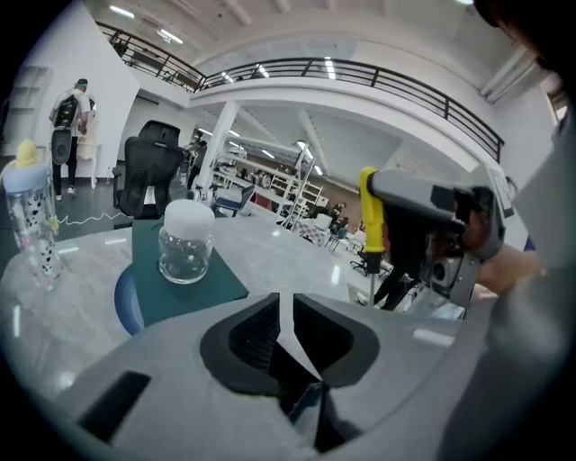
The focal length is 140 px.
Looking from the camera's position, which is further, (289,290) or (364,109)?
(364,109)

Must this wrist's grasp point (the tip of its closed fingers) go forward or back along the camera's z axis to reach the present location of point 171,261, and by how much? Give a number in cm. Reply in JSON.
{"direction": "forward", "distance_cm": 3.0}

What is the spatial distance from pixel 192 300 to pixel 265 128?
5346mm

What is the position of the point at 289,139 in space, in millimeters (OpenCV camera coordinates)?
(57, -3198, 4480)

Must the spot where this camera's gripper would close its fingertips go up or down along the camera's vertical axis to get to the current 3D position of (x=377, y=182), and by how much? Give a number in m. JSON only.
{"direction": "up", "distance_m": 0.090}

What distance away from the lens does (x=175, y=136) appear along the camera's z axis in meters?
0.806

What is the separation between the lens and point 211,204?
8.050 ft

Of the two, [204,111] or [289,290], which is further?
[204,111]

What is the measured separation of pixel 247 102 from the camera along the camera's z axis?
2.165m

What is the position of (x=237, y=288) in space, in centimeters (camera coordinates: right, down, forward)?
(-8.2, 10.2, 20.2)

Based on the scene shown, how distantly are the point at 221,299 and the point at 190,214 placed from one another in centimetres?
12.6

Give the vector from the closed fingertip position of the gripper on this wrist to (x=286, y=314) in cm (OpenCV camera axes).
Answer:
(-1.1, 16.2, 18.5)

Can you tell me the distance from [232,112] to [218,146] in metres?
0.843

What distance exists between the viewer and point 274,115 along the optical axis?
3.095 meters

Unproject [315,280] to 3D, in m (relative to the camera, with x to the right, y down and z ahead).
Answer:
(0.105, 0.207, 0.489)

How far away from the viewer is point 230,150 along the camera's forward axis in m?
2.688

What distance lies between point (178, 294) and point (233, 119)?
3672mm

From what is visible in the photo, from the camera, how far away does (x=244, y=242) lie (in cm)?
53.9

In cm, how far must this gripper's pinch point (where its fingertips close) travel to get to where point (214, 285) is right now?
14.7

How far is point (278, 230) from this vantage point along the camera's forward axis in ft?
2.814

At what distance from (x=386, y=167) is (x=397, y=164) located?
0.273m

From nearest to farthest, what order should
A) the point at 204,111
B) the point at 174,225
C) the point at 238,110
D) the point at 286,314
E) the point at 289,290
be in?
the point at 174,225, the point at 286,314, the point at 289,290, the point at 238,110, the point at 204,111

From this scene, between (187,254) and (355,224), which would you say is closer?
(187,254)

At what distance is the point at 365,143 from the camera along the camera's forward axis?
8.548 ft

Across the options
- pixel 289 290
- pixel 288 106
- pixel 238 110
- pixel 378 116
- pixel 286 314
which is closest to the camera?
pixel 286 314

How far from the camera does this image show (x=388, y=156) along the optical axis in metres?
2.553

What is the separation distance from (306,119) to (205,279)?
3.456m
